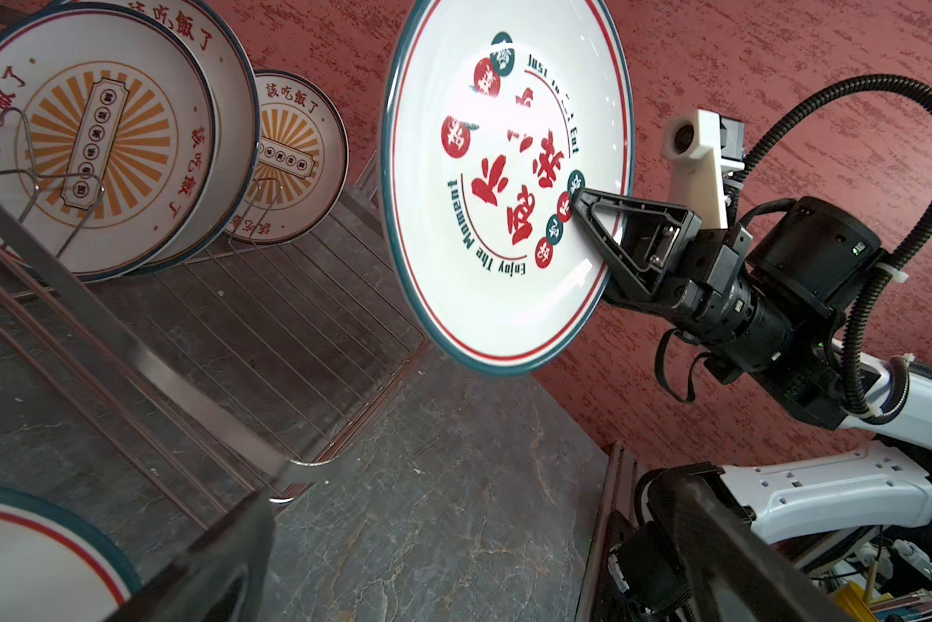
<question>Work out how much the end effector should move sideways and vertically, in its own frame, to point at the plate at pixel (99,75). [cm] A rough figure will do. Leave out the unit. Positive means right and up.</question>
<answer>(-26, 8)</answer>
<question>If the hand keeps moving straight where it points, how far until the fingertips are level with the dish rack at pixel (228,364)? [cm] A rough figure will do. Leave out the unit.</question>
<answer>21</answer>
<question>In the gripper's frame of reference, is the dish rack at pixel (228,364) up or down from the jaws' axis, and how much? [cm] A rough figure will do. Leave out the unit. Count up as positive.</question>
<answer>-12</answer>
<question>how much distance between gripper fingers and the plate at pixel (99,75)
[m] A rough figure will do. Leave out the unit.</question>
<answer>0.38</answer>
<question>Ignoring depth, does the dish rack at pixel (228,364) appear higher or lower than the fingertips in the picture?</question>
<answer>higher</answer>
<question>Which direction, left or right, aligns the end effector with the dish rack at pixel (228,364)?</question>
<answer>left</answer>
